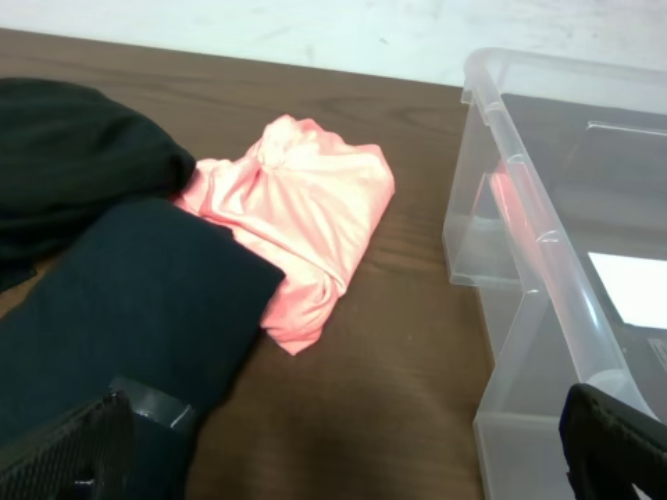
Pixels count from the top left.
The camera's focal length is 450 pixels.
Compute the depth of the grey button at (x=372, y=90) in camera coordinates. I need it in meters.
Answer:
The camera can't see the grey button from here.
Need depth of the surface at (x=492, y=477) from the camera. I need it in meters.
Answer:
Roughly 0.223 metres from the viewpoint.
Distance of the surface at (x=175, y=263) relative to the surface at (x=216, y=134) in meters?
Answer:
approx 0.228 metres
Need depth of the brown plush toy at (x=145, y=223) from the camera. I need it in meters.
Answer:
This photo doesn't show any brown plush toy.
